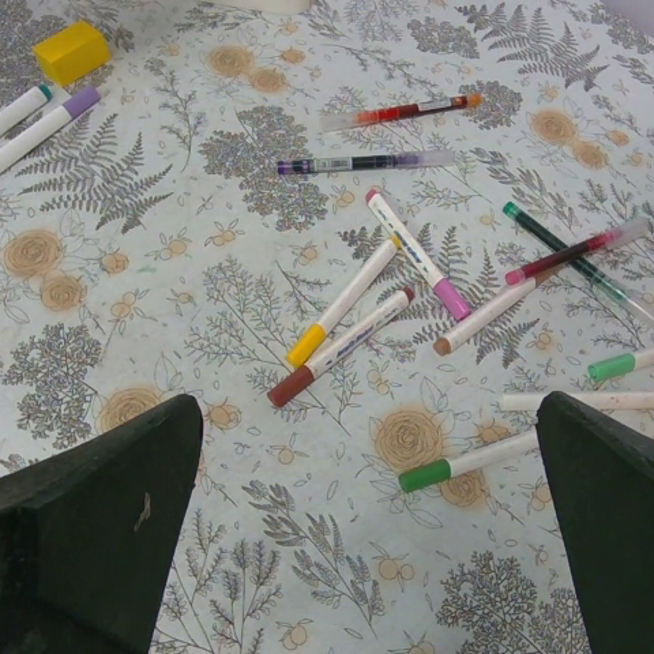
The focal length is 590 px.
### If the arm swaps the places of the red pen @ 339,121 and the purple pen @ 7,156, which way does the purple pen @ 7,156 travel in the image, right or left?
right

### In a horizontally flipped copy of this photo, which side would the red pen @ 339,121 be on compared with the purple pen @ 7,156, left or right?
left

